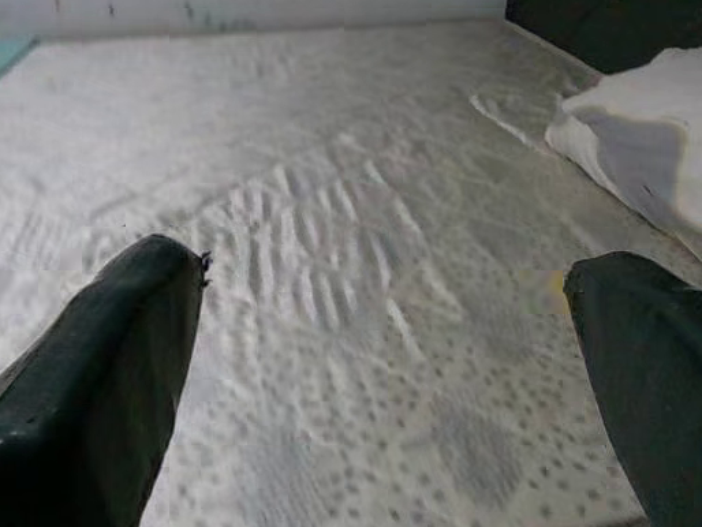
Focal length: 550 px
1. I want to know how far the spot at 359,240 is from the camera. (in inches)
27 inches.
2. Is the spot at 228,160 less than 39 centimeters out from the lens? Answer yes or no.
No.
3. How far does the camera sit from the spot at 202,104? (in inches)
40 inches.
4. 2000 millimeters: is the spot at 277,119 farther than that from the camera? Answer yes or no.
No.
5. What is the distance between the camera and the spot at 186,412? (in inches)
19 inches.
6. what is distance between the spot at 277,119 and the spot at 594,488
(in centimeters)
75 centimeters.
